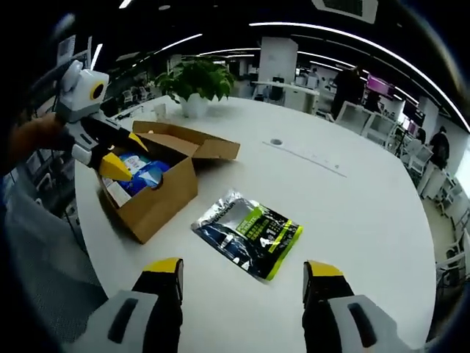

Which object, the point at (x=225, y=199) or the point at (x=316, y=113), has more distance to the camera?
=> The point at (x=316, y=113)
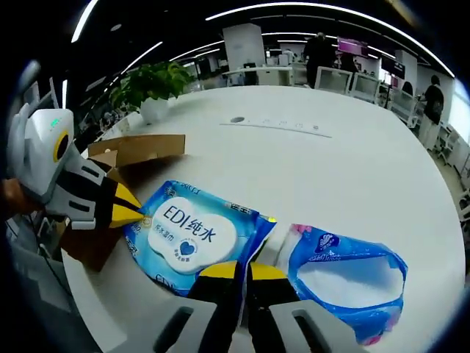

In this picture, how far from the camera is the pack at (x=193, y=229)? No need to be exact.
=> Approximately 14cm
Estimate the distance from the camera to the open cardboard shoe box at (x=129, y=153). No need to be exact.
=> Approximately 18cm
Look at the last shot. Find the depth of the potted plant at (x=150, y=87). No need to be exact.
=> Approximately 45cm
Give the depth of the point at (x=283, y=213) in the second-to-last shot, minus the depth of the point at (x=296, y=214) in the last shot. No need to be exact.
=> 10cm
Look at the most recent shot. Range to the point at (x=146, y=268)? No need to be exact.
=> Approximately 12cm
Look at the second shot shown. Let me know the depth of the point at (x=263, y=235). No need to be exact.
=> Approximately 12cm
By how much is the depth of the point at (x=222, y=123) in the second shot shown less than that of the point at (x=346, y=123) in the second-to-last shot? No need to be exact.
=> 110cm
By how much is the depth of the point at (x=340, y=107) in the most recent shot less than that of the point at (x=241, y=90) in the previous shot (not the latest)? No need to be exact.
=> 386cm
